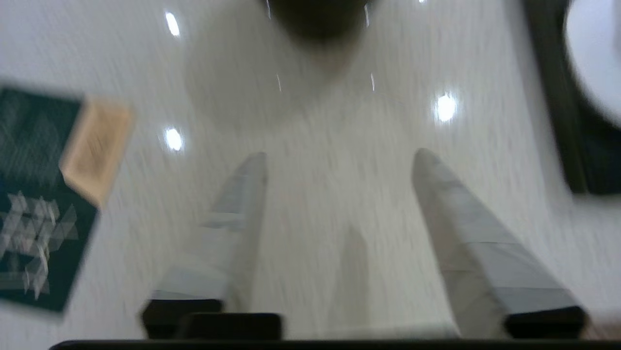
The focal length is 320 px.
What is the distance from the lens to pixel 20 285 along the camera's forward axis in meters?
0.183

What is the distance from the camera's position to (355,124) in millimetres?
192

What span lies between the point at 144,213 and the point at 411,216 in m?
0.156

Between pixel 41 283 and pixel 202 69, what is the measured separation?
0.159 metres

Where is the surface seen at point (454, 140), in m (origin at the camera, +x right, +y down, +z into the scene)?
(0.085, -0.023, 0.186)

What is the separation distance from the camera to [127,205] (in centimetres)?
19.0

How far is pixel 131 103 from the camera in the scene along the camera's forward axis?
0.205 meters

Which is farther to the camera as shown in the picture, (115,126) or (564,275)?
(115,126)

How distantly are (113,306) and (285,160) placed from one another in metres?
0.129

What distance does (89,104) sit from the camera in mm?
207

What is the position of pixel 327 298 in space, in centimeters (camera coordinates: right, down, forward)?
(0.9, 6.5, 17.2)

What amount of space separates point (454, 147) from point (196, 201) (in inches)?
6.11

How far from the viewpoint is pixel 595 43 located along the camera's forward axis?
0.610 feet

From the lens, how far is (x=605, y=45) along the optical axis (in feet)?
0.608

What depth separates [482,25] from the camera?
0.656 ft
